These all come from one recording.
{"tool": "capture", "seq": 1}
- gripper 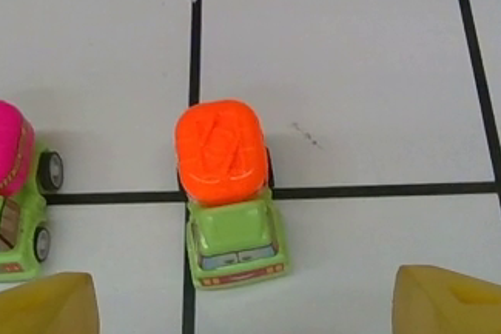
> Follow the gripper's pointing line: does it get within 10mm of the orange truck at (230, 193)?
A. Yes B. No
B. No
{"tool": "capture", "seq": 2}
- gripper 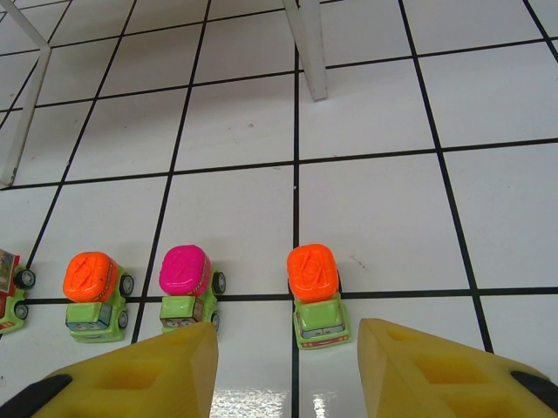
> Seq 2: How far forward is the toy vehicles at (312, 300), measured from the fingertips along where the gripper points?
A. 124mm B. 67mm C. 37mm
B. 67mm
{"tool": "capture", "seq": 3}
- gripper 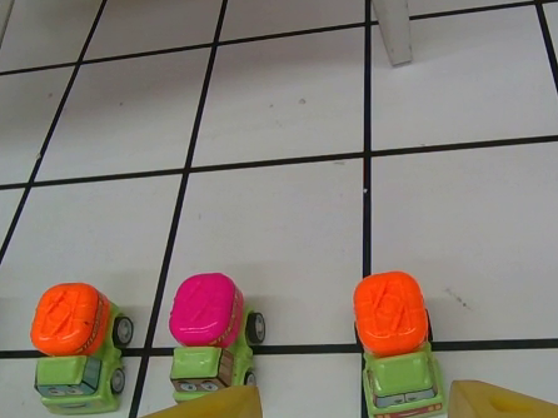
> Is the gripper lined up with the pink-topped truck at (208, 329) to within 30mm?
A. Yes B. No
B. No
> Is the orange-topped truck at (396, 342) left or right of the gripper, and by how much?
16mm right
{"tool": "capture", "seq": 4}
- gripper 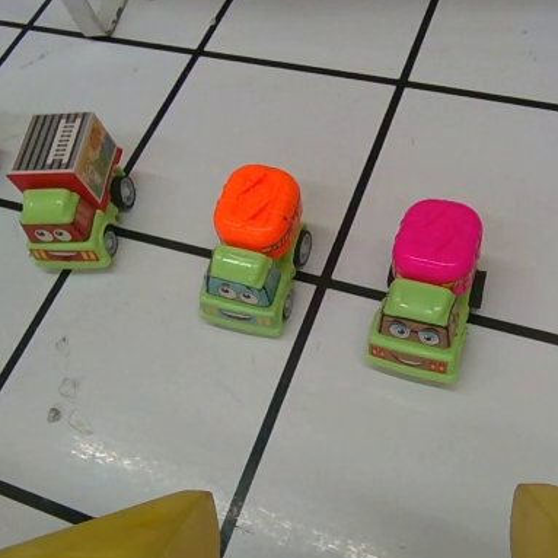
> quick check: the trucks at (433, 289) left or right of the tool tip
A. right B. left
A. right
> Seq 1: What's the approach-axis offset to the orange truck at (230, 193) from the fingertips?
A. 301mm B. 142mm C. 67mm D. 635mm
C. 67mm
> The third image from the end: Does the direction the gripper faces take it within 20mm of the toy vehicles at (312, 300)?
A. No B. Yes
A. No
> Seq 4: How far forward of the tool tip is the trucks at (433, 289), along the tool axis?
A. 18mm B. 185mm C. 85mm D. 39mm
C. 85mm
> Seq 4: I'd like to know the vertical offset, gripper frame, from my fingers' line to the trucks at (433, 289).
2mm up
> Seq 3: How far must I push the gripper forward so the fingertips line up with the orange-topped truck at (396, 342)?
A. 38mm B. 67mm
B. 67mm
